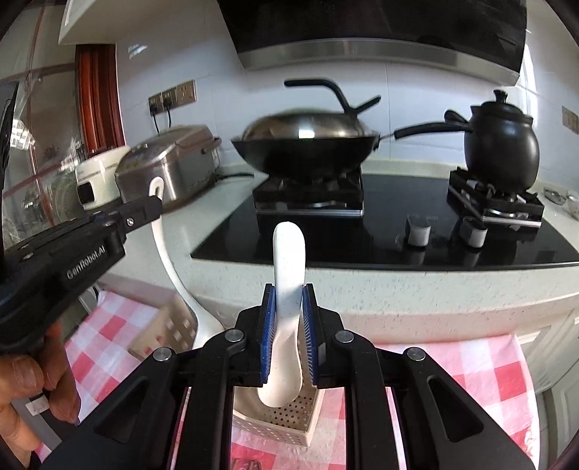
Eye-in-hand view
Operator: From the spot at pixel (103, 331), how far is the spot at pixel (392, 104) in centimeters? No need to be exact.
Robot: Around 96 centimeters
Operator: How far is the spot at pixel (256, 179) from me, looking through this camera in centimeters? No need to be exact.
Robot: Around 73 centimeters
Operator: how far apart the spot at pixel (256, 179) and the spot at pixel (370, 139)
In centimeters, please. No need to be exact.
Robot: Around 45 centimeters
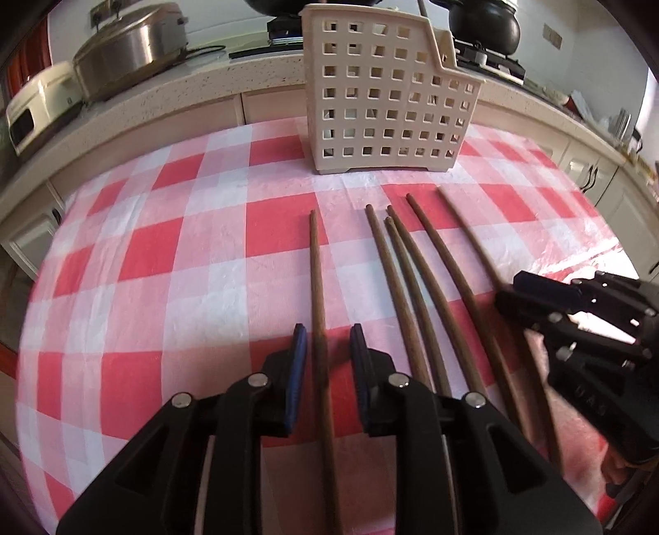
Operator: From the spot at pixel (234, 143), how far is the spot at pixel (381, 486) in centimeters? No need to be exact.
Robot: Around 33 centimeters
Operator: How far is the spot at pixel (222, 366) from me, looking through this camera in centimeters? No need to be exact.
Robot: Around 12 centimeters
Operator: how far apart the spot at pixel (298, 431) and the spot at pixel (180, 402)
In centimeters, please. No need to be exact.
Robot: Around 6 centimeters
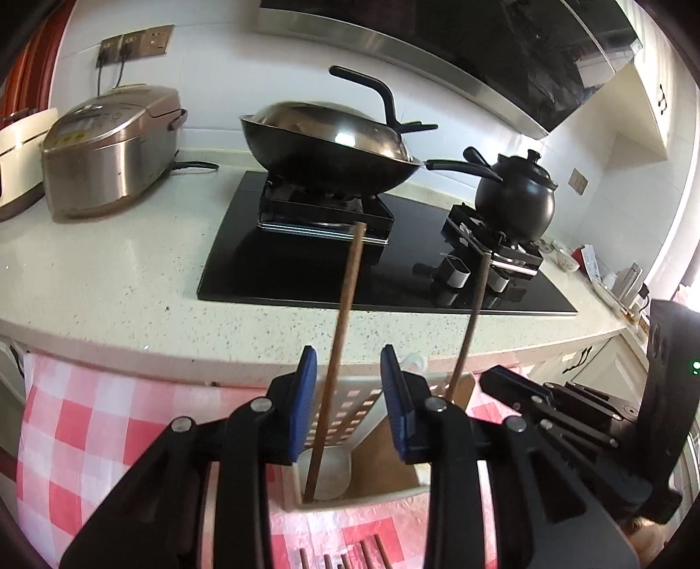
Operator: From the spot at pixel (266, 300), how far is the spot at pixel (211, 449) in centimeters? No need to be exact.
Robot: Around 22 centimeters
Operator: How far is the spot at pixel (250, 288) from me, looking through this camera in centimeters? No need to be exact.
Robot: Around 28 centimeters
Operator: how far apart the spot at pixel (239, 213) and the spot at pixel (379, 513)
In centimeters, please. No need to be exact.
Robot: Around 46 centimeters
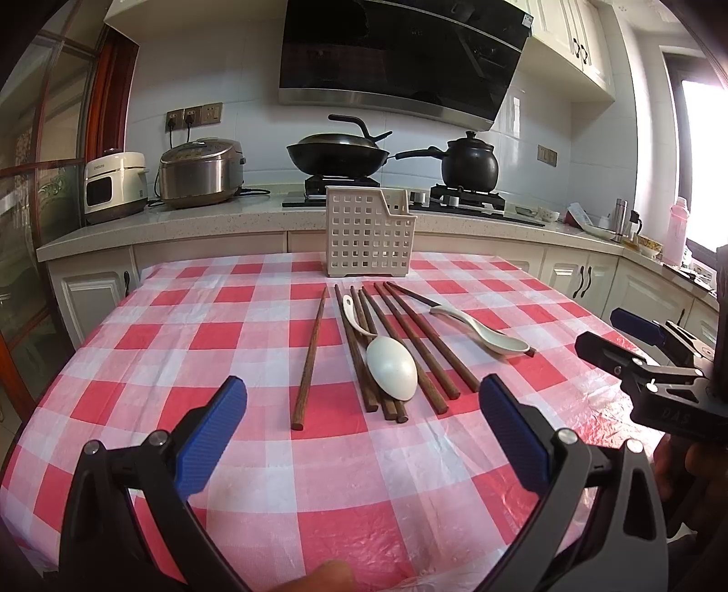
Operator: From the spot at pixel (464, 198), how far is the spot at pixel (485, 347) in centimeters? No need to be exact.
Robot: Around 68 centimeters
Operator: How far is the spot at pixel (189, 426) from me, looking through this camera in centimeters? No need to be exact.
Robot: Around 7 centimeters
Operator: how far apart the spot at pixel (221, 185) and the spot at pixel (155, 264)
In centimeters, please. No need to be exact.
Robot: Around 31 centimeters
